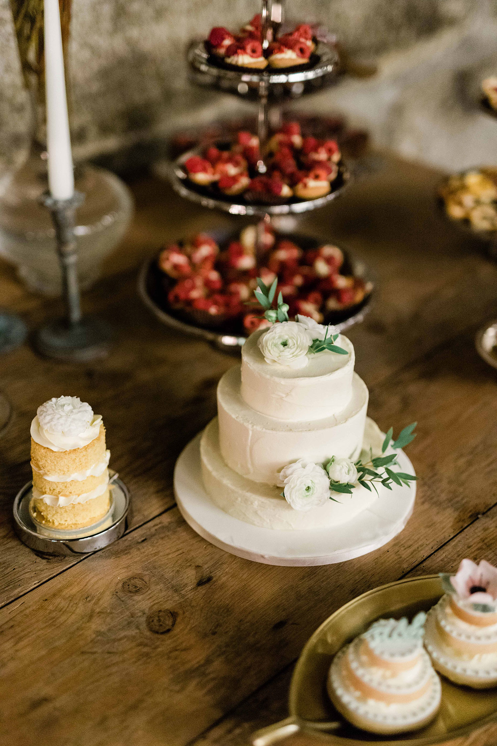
I want to know how far the silver candlestick holder is from the camera.
138.8 cm
I want to know how far the wedding cake seen at 297,430 is from the camera.
104.7 cm
I want to know how far the green leafy sprig seen at 283,316 is from the camera.
109.2 cm
I want to know how far the silver serving tray seen at 72,536 is from the camera.
108.5 cm
I want to know how far the mini decorated cake seen at 69,465 is from the camera.
104.0 cm
I want to know how far the surface at 300,421 is from the camera.
105.8 cm
